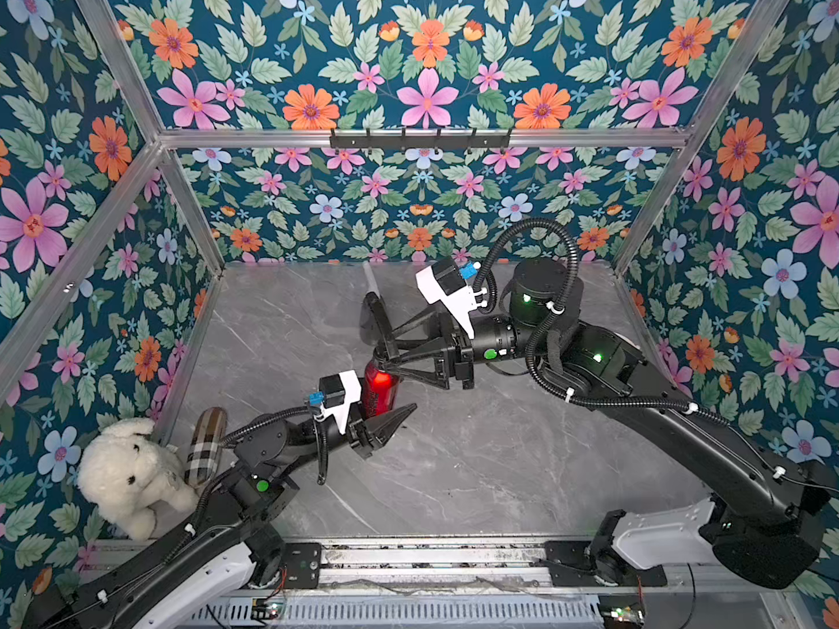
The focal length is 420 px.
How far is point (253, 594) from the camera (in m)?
0.730
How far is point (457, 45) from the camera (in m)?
0.814
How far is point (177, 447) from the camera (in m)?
0.893
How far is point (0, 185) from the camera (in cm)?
60.5
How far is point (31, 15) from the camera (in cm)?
65.3
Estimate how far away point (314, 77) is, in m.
0.856
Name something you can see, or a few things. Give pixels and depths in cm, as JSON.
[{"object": "black hook rail", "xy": [474, 142], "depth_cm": 93.9}, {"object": "plaid cylinder pouch", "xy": [204, 454], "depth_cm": 84.8}, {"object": "white plush dog", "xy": [125, 474], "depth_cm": 67.8}]
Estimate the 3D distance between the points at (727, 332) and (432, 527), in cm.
73.1
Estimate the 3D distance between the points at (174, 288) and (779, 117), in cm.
132.9
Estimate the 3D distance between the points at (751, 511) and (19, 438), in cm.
94.2
